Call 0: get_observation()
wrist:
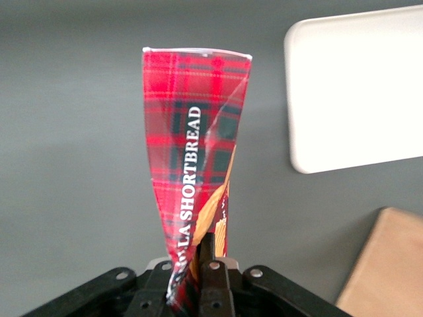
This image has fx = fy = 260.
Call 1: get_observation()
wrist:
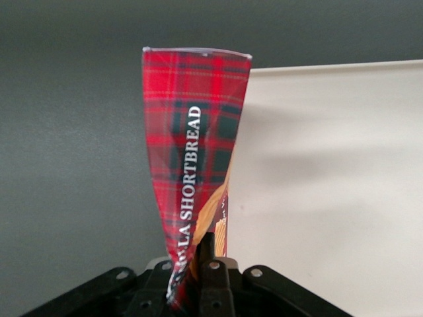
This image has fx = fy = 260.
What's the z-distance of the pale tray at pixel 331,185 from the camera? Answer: 25.9 cm
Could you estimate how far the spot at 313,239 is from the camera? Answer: 26.4 cm
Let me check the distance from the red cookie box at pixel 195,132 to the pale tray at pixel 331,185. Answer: 21.0 cm
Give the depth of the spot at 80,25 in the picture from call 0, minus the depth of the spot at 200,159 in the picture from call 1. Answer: 30.8 cm
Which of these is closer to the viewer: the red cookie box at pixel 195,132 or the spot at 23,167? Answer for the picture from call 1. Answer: The red cookie box at pixel 195,132
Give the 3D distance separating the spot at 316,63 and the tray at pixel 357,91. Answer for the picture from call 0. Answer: 9.5 cm
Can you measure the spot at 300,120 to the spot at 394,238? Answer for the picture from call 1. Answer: 15.9 cm
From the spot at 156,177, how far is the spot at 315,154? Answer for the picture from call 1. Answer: 20.1 cm
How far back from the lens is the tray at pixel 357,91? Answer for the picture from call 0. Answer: 46.6 cm
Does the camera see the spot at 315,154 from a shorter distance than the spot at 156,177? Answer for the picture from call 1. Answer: No
